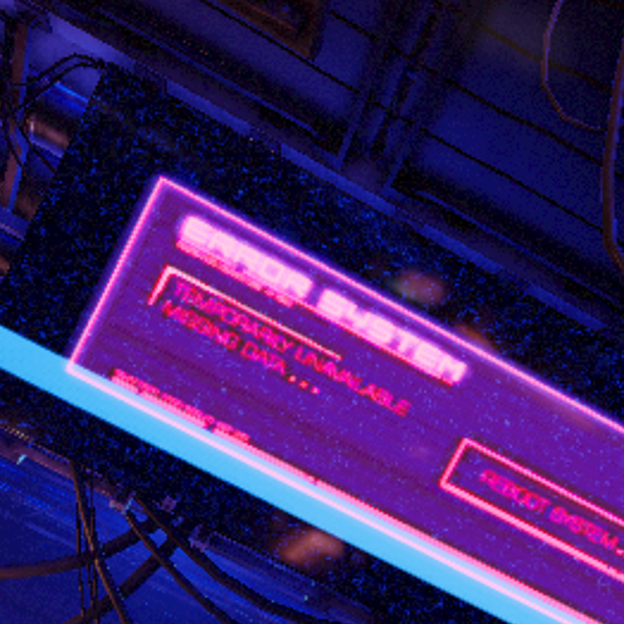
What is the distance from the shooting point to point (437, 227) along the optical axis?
9566mm

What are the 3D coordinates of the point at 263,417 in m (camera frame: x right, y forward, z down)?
(-0.57, 9.25, 1.34)

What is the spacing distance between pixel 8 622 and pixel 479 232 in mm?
22748

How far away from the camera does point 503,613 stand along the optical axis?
9.10m

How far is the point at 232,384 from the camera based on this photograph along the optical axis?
9.27m

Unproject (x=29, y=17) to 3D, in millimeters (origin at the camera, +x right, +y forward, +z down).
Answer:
(-3223, 9806, -3290)

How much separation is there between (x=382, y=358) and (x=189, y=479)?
2.78 meters

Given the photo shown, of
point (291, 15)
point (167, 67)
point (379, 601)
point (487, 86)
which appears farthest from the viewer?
point (167, 67)

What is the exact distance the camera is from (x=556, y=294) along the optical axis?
9517mm

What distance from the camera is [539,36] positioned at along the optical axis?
7.15 m

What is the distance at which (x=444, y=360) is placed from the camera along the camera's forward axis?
925 centimetres

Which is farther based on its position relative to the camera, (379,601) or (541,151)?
(379,601)

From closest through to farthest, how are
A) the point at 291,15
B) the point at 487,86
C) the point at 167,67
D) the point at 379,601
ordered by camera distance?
1. the point at 291,15
2. the point at 487,86
3. the point at 379,601
4. the point at 167,67

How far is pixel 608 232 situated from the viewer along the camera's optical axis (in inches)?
183

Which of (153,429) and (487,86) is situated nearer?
(487,86)

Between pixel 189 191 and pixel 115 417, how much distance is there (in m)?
2.81

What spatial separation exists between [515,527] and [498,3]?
5816 millimetres

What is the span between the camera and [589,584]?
910 centimetres

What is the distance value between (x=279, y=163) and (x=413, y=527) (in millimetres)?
4674

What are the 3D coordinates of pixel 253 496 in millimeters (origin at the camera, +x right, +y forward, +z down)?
(-698, 9205, 2315)

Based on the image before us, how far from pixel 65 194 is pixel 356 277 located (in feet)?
11.5

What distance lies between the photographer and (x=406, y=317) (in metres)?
9.28
